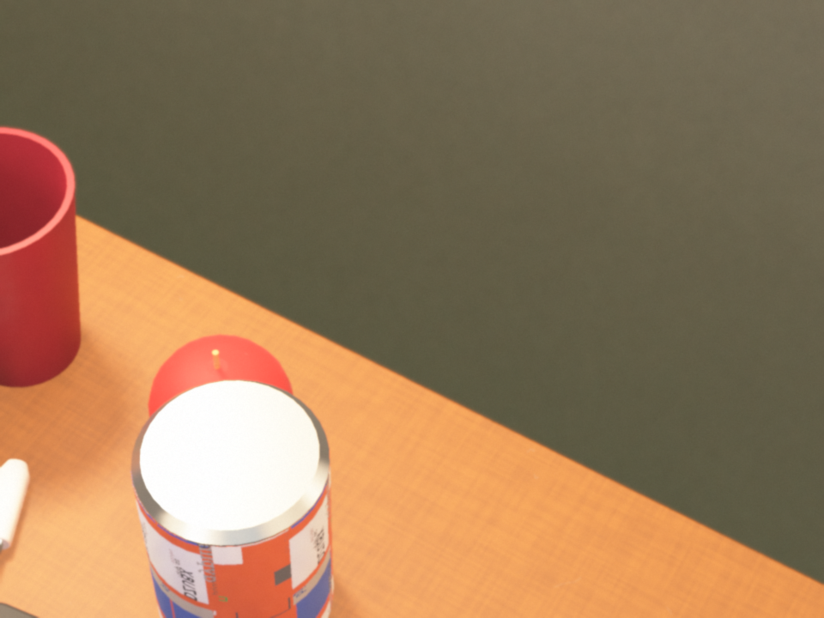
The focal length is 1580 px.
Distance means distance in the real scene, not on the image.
The spot at (398, 328) and the spot at (209, 603) sit about 0.758 m from each other.
The estimated depth of the can @ (236, 504) from the camera is 0.574 m.
Measured from the camera, the spot at (398, 328) is 1.352 m away.
The camera is separated from the spot at (573, 265) by 1.172 m.
Between the spot at (506, 87) and the spot at (51, 198), the more distant from the lens is the spot at (506, 87).
